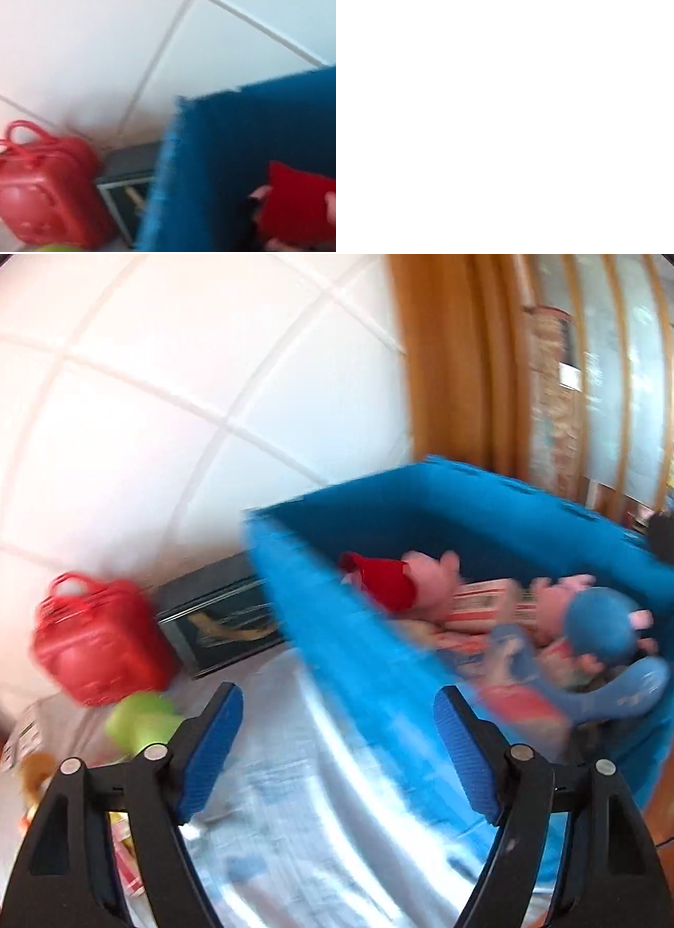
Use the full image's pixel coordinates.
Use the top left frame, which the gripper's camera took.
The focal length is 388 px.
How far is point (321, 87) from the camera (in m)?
0.55
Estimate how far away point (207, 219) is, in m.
0.45
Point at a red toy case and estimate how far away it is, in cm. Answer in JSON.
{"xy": [45, 200], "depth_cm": 68.9}
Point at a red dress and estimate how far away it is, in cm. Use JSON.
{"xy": [324, 206], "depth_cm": 44.8}
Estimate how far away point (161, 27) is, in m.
0.74
